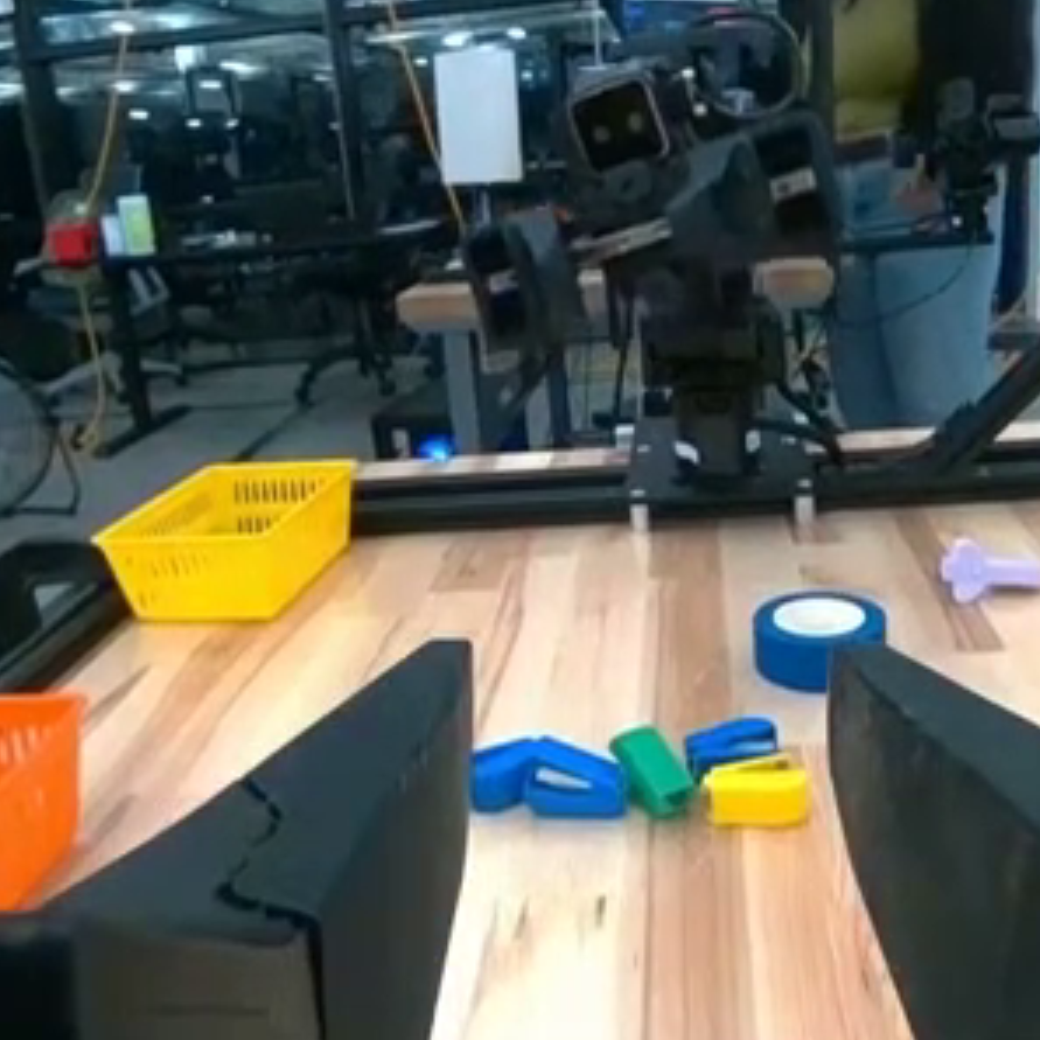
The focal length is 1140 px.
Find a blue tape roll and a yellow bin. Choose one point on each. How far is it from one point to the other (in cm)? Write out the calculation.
Blue tape roll: pixel (800, 635), depth ≈ 52.8 cm
Yellow bin: pixel (222, 548), depth ≈ 65.4 cm
Gap in the image plane ≈ 30.7 cm
Depth gap = 65.4 - 52.8 = 12.6 cm
Straight-line distance = sqrt(gap in the image plane^2 + depth gap^2) = sqrt(30.7^2 + 12.6^2) = 33.2 cm
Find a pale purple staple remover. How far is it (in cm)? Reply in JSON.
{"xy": [978, 576], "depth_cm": 61.7}
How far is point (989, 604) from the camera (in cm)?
59.3
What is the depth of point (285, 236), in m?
4.061
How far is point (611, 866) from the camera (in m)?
0.409
